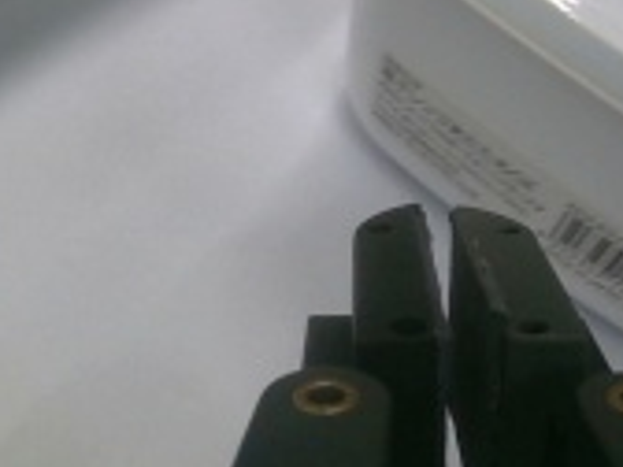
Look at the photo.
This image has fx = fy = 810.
distance the spot at pixel x=124, y=83 to the spot at pixel x=16, y=5 (cm) ... 3.2
lens-to-spot at pixel x=16, y=5 distance (cm) ... 18.6
sensor-to-spot at pixel x=9, y=176 distance (cm) ... 16.4
the spot at pixel x=57, y=150 camera range (cm) ... 16.8
the spot at pixel x=309, y=146 observed depth (cm) ... 17.3
depth reading for the spot at pixel x=124, y=83 (cm) ... 17.8
camera-to-spot at pixel x=309, y=172 distance (cm) ... 17.0
camera-to-spot at pixel x=153, y=246 distance (cm) ... 15.8
